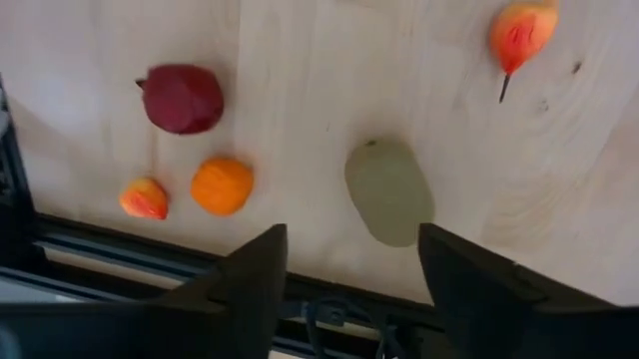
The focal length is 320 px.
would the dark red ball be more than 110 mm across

nope

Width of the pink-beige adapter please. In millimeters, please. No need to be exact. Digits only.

no pink-beige adapter in this image

